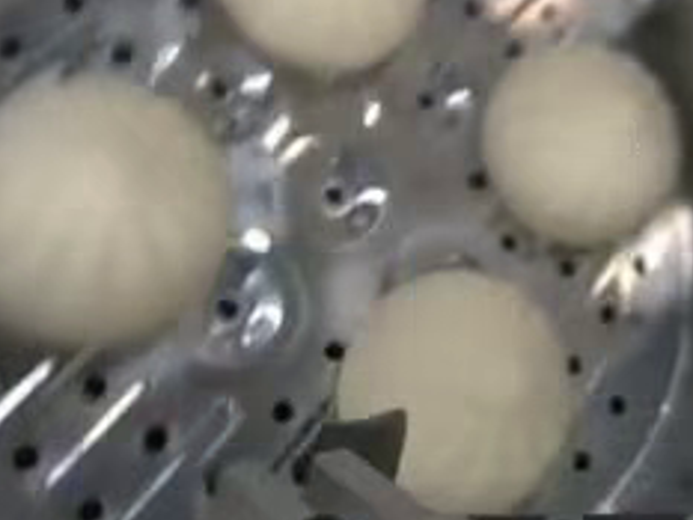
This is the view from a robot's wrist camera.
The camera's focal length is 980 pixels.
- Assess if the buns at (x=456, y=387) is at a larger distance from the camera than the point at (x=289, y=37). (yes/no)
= No
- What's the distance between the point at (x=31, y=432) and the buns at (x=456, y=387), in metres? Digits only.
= 0.119
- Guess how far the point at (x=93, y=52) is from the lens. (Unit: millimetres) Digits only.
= 335
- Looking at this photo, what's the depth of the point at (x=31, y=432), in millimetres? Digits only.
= 299
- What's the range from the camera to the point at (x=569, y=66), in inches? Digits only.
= 12.5
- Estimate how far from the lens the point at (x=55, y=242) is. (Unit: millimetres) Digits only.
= 277
